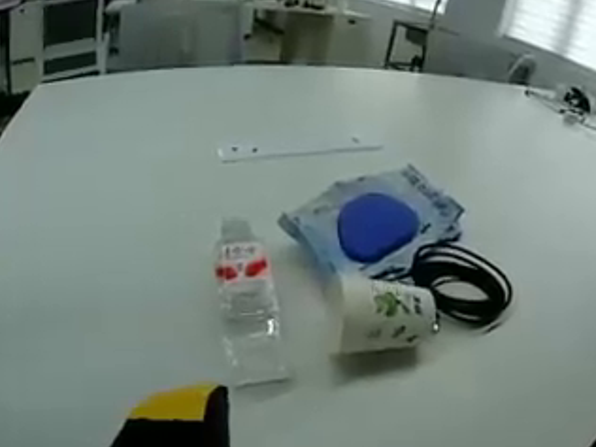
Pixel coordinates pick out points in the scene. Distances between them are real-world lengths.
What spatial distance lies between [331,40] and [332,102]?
278.8cm

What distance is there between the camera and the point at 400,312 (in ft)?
1.01

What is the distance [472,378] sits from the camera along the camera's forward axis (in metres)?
0.31

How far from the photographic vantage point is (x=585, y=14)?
6.092 ft

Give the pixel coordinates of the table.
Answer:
[57, 238]

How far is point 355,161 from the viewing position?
65.4cm

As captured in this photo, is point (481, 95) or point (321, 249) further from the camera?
point (481, 95)

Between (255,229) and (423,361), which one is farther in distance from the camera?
(255,229)

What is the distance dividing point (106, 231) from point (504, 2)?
3.10m

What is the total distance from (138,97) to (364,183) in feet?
2.07

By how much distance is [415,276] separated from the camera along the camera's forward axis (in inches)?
15.76

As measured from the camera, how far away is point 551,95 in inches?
62.72

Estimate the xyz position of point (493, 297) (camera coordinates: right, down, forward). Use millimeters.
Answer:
(206, 82, 386)

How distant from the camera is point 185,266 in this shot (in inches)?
16.12

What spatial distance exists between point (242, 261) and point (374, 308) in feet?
0.39

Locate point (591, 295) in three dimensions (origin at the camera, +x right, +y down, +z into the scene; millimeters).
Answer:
(366, 98, 401)

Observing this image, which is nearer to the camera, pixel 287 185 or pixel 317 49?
pixel 287 185

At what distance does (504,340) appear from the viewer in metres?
0.34
